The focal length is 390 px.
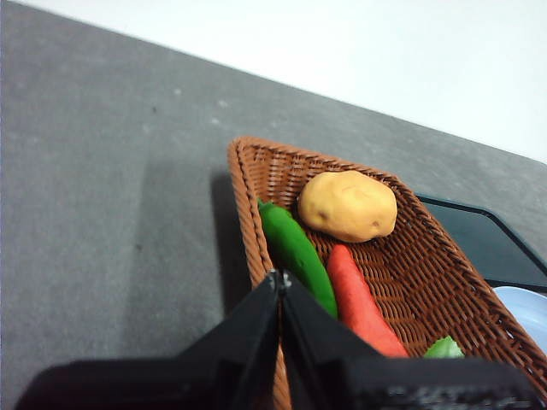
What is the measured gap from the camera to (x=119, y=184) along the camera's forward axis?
339mm

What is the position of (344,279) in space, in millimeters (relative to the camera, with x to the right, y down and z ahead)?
(47, 54, 284)

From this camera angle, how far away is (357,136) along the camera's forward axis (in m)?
0.688

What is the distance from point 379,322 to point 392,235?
0.146 metres

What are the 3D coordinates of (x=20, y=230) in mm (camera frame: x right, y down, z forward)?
(-174, 17, 261)

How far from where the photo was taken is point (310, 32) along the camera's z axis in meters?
0.743

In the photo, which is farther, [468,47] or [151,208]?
[468,47]

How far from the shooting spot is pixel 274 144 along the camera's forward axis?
37.2cm

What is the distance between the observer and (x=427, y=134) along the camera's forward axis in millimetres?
883

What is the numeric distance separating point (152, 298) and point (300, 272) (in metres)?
0.101

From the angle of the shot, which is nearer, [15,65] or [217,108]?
[15,65]

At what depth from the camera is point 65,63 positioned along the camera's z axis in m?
0.490

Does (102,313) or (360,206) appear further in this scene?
(360,206)

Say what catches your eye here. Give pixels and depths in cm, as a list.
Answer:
- carrot [359,299]: 26.5 cm
- brown wicker basket [241,192]: 27.9 cm
- long green vegetable [295,248]: 28.7 cm

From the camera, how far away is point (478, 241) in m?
0.507

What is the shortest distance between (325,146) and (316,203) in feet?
0.897

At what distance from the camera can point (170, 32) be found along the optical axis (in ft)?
2.260

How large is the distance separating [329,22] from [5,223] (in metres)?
0.661
